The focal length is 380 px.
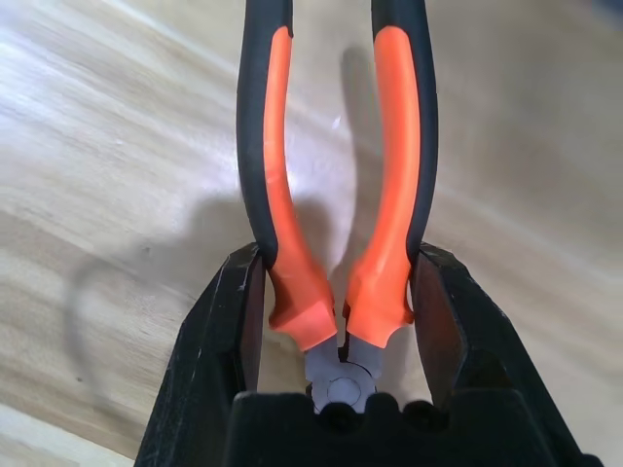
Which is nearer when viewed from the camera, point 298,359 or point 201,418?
point 201,418

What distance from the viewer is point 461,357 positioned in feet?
0.265

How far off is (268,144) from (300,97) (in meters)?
0.051

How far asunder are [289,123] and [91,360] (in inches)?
4.37

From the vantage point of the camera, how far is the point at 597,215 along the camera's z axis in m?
0.156

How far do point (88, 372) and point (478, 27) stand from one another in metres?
0.196

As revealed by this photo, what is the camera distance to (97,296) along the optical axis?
0.445ft

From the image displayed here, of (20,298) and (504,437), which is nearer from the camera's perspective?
(504,437)

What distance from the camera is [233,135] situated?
14.2cm

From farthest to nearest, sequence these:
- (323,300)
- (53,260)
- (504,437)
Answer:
(53,260)
(323,300)
(504,437)

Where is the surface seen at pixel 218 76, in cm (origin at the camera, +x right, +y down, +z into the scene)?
(-3.3, -5.7, 14.2)

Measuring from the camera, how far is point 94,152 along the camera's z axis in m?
0.137

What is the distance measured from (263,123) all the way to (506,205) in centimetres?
10.5

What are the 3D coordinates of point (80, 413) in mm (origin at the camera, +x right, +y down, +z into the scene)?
(-80, 64, 134)

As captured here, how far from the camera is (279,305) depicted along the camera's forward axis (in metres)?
0.114

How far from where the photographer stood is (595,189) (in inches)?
6.16

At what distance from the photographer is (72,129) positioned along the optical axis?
0.136 m
